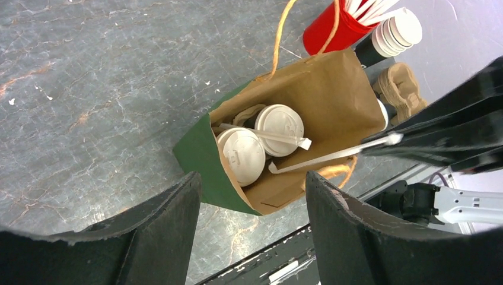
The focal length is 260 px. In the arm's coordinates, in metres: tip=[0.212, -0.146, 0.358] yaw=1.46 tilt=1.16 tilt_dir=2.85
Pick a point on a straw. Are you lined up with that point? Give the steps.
Straw: pixel (393, 138)
Spot straight below the gripper: (180, 196)
Gap right in the image ≈ 0.151 m
Gap up in the image ≈ 0.042 m
Image right, in the arm's axes = (cos(yaw), sin(yaw)) = (cos(1.46), sin(1.46)) = (0.111, 0.994)
Image up, in the arm's axes = (-sin(yaw), cos(yaw)) = (-0.994, 0.111)
Move = gap right × image right + gap up × image up = 0.151 × (0.111, 0.994) + 0.042 × (-0.994, 0.111) = (-0.025, 0.155) m
Goal = tip + move = (0.212, -0.146) + (-0.025, 0.155) = (0.187, 0.009) m
Length of the move = √((-0.025)² + 0.155²) = 0.157 m
Lined up (within 0.02 m)? 0.157 ≥ 0.02, so no
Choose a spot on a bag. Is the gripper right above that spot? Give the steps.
Bag: pixel (320, 85)
Spot straight below the gripper: (180, 196)
Gap right in the image ≈ 0.172 m
Gap up in the image ≈ 0.157 m
Image right, in the arm's axes = (cos(yaw), sin(yaw)) = (cos(1.46), sin(1.46)) = (0.111, 0.994)
Image up, in the arm's axes = (-sin(yaw), cos(yaw)) = (-0.994, 0.111)
Move = gap right × image right + gap up × image up = 0.172 × (0.111, 0.994) + 0.157 × (-0.994, 0.111) = (-0.137, 0.188) m
Goal = tip + move = (0.212, -0.146) + (-0.137, 0.188) = (0.075, 0.042) m
Length of the move = √((-0.137)² + 0.188²) = 0.233 m
Lined up (within 0.02 m)? 0.233 ≥ 0.02, so no
